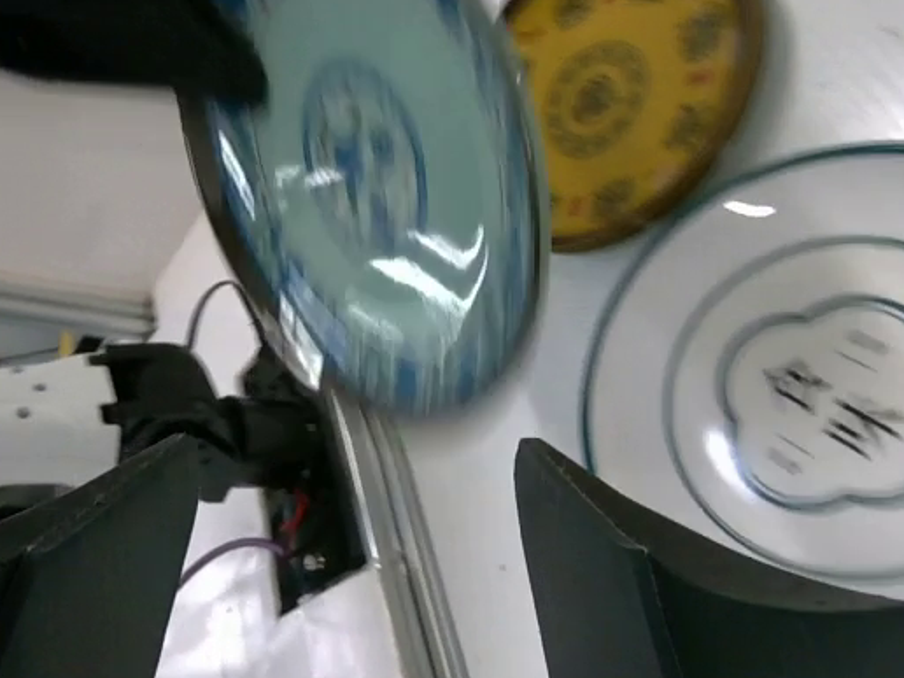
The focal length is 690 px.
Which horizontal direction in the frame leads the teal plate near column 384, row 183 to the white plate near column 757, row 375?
right
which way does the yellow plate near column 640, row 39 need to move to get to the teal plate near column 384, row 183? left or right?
left
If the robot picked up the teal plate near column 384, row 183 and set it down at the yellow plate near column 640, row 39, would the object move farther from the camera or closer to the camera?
farther
